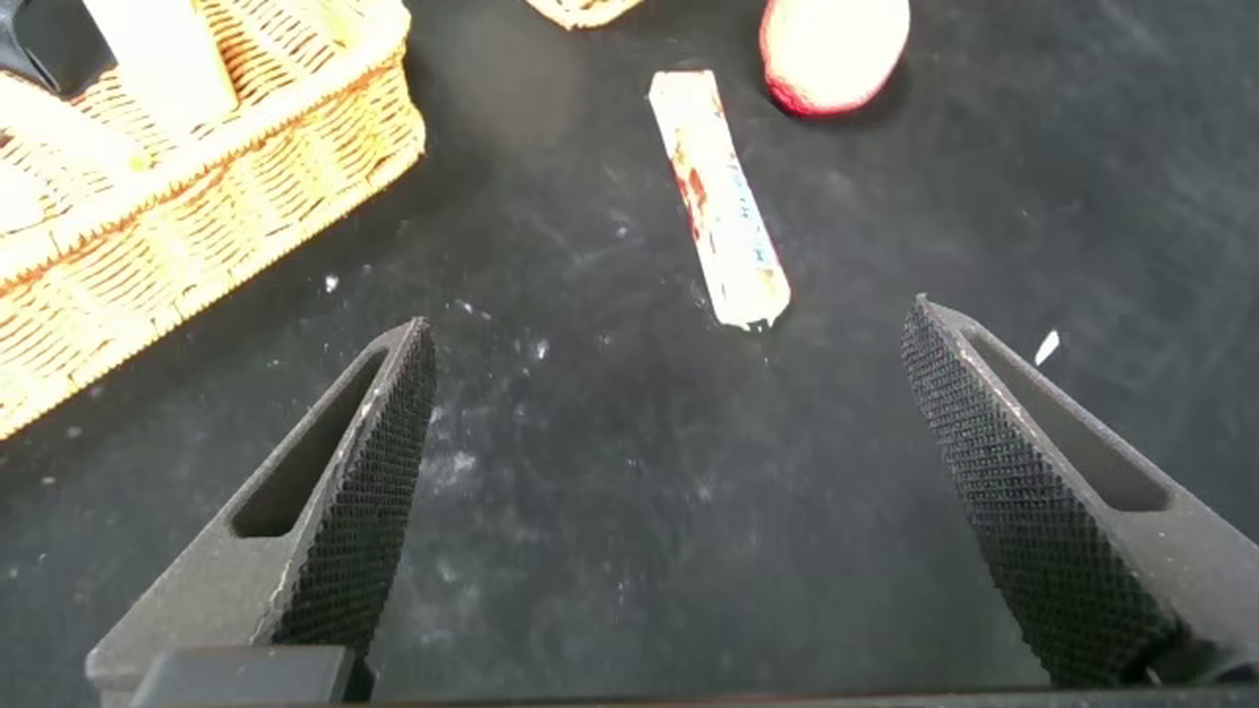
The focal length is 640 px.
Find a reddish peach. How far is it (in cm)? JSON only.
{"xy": [835, 48], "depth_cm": 28.6}
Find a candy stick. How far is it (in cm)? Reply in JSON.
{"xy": [720, 197], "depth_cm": 27.9}
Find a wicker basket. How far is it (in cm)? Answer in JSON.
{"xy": [217, 187], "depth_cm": 21.8}
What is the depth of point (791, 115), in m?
0.329
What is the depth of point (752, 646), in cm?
23.0
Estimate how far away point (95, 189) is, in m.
0.255
